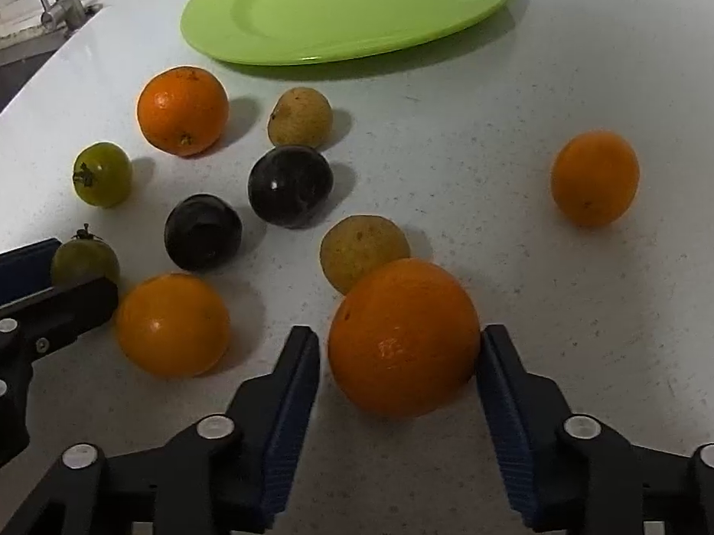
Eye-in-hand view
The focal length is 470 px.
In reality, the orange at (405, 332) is 0.035 m wide.
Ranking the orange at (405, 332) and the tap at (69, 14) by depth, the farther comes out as the tap.
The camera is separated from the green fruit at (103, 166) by 0.173 m.
